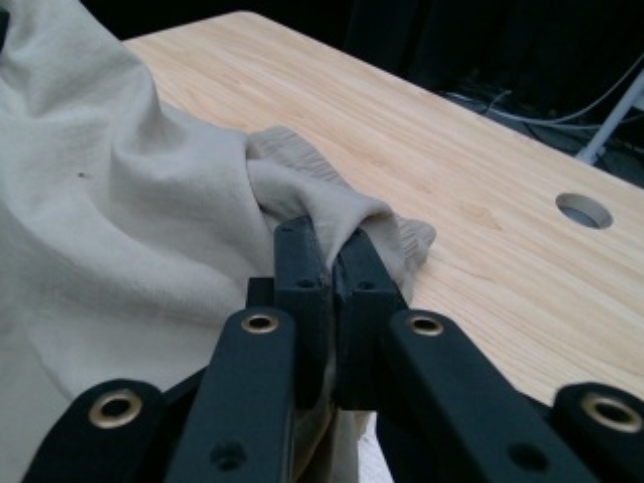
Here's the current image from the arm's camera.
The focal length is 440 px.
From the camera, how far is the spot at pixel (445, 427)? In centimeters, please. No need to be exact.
About 5cm.

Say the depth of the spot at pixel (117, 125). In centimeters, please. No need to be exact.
About 14cm.

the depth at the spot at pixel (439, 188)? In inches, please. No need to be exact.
About 16in.

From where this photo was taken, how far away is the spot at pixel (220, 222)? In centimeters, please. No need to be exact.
About 11cm.

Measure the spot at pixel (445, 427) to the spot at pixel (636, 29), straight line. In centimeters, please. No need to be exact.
About 206cm.

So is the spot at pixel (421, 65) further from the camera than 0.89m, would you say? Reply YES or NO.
YES.

